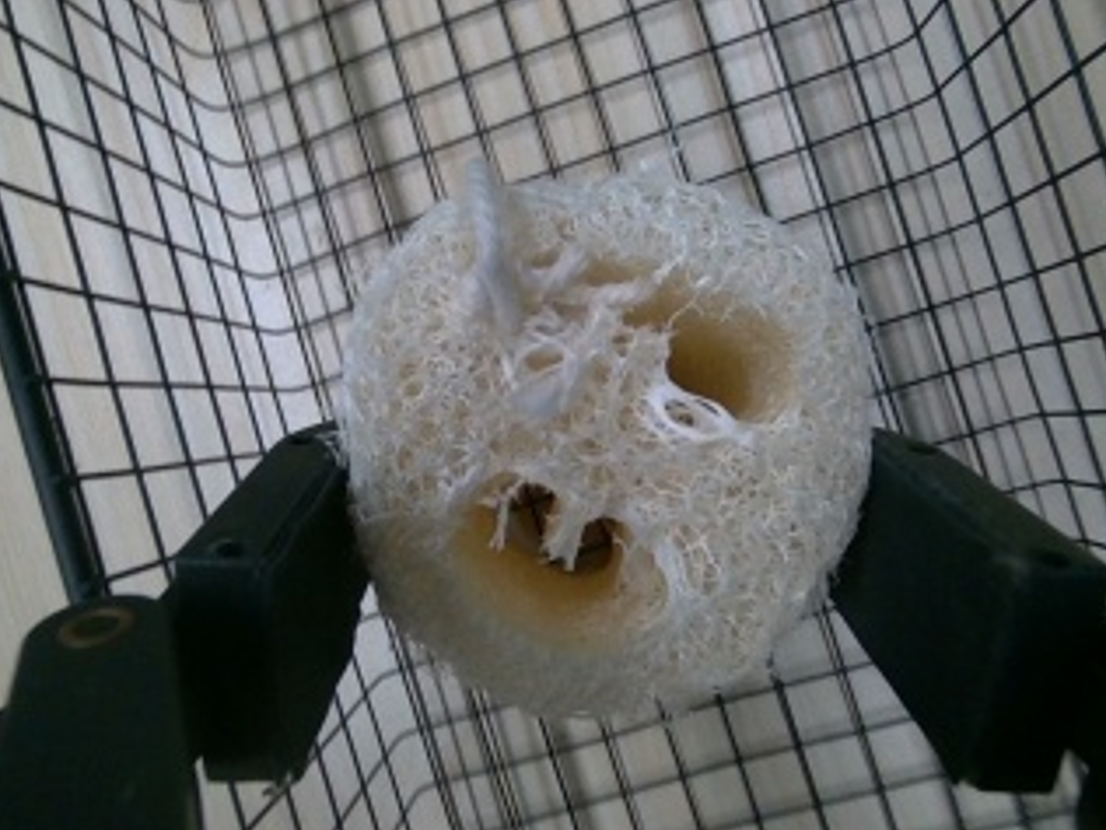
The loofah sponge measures 0.05 m across.
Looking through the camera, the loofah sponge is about 0.07 m away.
